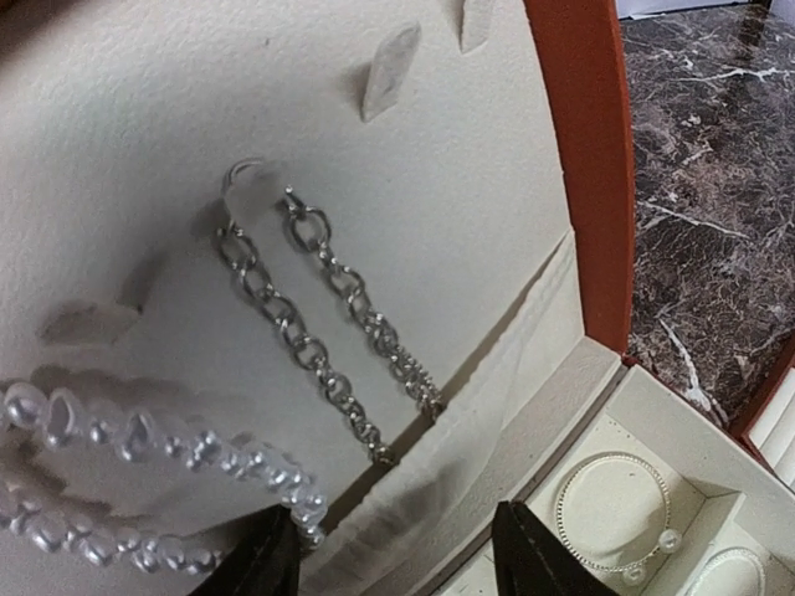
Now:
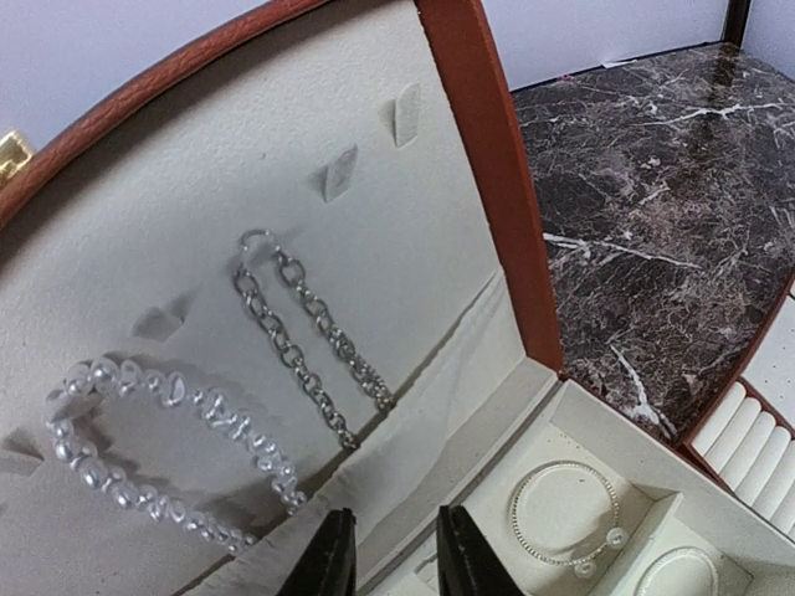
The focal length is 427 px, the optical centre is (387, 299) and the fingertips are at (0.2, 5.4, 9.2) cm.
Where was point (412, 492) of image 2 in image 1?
[456, 505]
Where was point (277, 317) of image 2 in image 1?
[288, 299]
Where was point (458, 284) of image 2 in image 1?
[525, 249]
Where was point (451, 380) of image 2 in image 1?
[511, 371]
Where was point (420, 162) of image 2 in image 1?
[490, 78]
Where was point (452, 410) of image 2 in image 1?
[508, 406]
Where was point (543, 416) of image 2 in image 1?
[604, 408]
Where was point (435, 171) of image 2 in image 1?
[507, 94]
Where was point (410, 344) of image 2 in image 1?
[464, 327]
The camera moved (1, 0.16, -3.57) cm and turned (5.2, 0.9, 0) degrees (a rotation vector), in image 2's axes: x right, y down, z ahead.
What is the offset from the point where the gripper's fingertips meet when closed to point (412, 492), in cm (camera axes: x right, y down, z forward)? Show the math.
In image 1: (456, 505)
Lens distortion: large, but it has little effect on this depth
Corrected for the turn = (456, 505) rotated by (-5.2, -0.9, 0) degrees = (452, 555)
Parallax in y = 555 - 492 = 63 px
Pixels from centre = 555 - 299 = 256 px
Depth = (focal length * move down - pixels from centre * move ahead) / parallax = (427 * 0.16 - 256 * (-3.57)) / 63 = (68.32 - (-913.92)) / 63 = 982.24 / 63 = 15.6 cm
Right of the camera ≈ 1.0 cm
Down from the camera ≈ 7.6 cm
Offset = (right, down, depth) - fingertips = (1.0, 7.6, 15.6) - (0.2, 5.4, 9.2) = (0.8, 2.2, 6.4) cm
Between the fingers? no
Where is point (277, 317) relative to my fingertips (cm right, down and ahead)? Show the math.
In image 1: (288, 299)
Lens distortion: small
Corrected for the turn = (288, 299) rotated by (-5.2, -0.9, 0) degrees = (280, 338)
Parallax in y = 338 - 317 = 21 px
Pixels from centre = 338 - 299 = 39 px
Depth = (focal length * move down - pixels from centre * move ahead) / parallax = (427 * 0.16 - 39 * (-3.57)) / 21 = (68.32 - (-139.23)) / 21 = 207.55 / 21 = 9.9 cm
Right of the camera = (x - centre x) * depth / focal length = (277 - 387) * 9.9 / 427 = -2.6 cm
Down from the camera = (y - centre y) * depth / focal length = (317 - 299) * 9.9 / 427 = 0.4 cm
Offset = (right, down, depth) - fingertips = (-2.6, 0.4, 9.9) - (0.2, 5.4, 9.2) = (-2.8, -5.0, 0.7) cm
Between the fingers? no
